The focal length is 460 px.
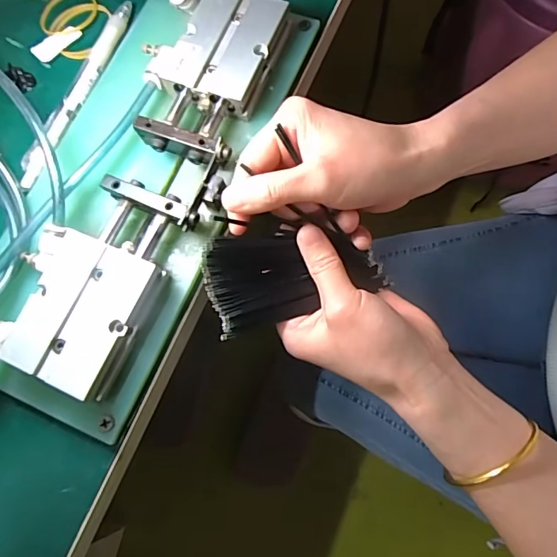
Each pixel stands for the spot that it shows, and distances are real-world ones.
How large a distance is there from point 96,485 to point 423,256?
360 mm

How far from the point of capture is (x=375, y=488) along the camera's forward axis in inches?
36.63

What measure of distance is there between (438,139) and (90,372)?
0.704 feet

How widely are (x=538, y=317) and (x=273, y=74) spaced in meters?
0.351

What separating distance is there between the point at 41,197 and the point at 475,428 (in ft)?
0.925

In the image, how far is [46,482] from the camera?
24.9 centimetres

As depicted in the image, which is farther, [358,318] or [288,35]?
[288,35]

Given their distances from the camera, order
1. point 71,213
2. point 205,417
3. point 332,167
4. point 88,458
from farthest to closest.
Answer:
point 205,417, point 71,213, point 88,458, point 332,167

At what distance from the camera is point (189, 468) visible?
94.2 centimetres

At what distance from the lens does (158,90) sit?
28.2cm

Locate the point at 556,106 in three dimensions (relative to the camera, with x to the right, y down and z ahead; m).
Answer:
(0.167, -0.103, 0.259)

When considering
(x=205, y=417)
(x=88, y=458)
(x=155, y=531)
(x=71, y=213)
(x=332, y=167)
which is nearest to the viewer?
(x=332, y=167)

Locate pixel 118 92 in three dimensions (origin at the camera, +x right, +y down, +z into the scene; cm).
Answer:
(-10.5, -12.3, 30.2)

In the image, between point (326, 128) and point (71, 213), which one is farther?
point (71, 213)

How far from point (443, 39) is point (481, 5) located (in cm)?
21.9

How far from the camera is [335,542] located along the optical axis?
871 millimetres

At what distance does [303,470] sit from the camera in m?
0.948

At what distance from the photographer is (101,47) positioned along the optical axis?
0.308m

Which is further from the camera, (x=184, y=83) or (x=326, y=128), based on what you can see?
(x=184, y=83)

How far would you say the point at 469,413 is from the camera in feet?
0.774

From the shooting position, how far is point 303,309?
0.261 metres

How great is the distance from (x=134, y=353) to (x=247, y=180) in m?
0.110

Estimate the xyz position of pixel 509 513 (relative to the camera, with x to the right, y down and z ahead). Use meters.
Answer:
(0.120, 0.121, 0.234)
